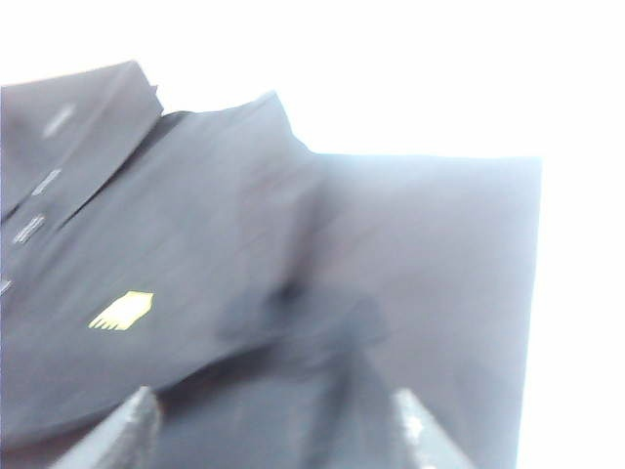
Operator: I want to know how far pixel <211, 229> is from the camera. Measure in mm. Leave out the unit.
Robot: 291
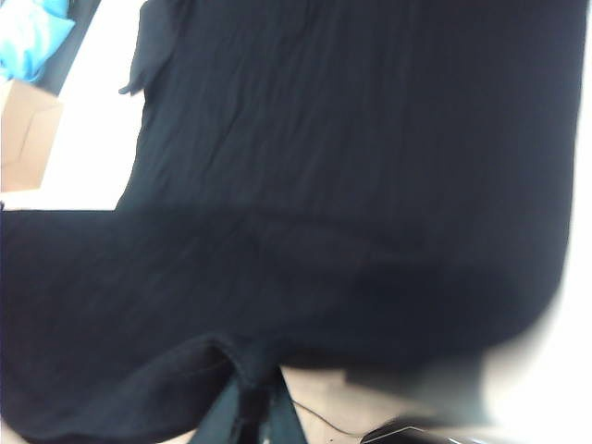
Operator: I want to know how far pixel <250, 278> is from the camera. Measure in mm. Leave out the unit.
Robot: 361
